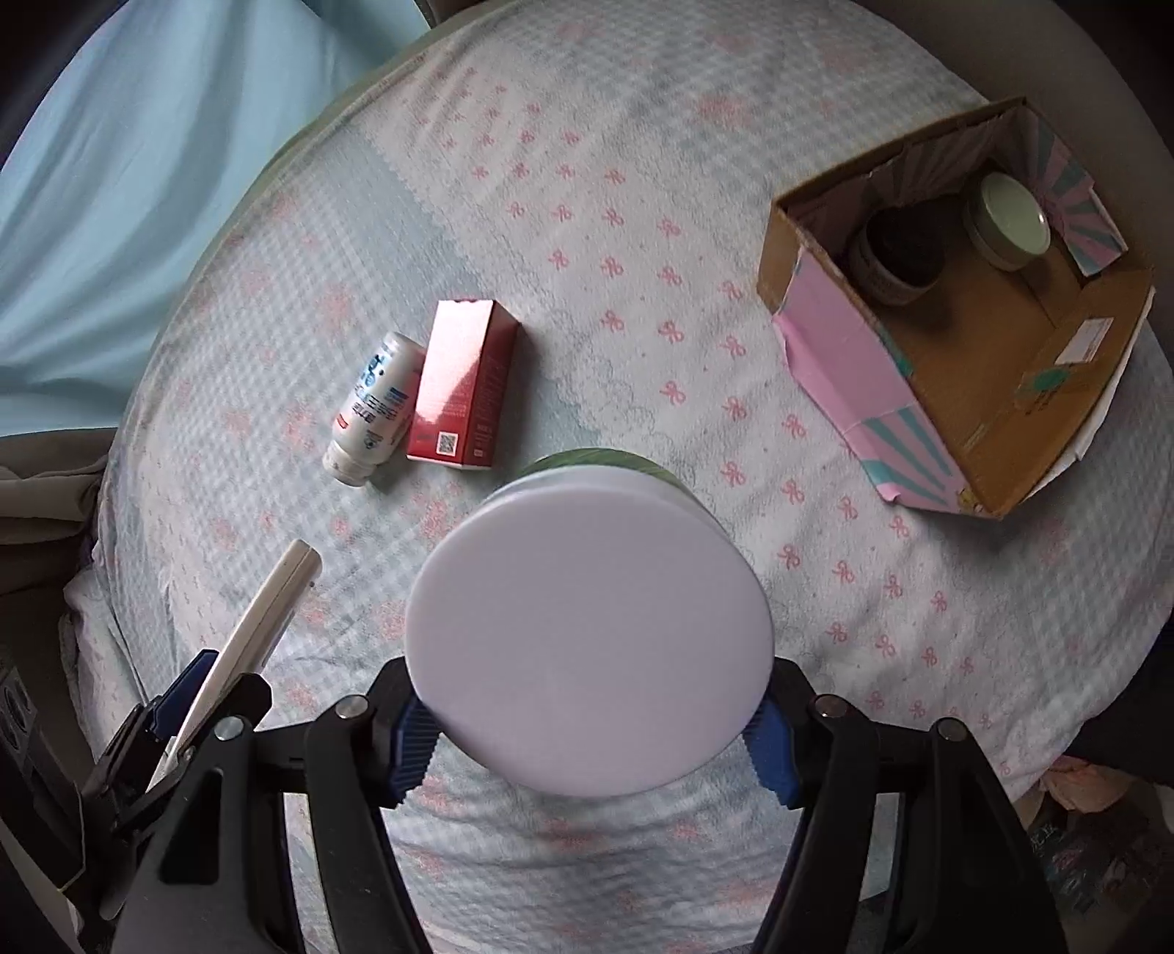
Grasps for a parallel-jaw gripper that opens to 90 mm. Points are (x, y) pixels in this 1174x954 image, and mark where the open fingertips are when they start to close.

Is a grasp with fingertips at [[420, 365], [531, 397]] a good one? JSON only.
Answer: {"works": true}

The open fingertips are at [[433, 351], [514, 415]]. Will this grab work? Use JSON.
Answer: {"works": true}

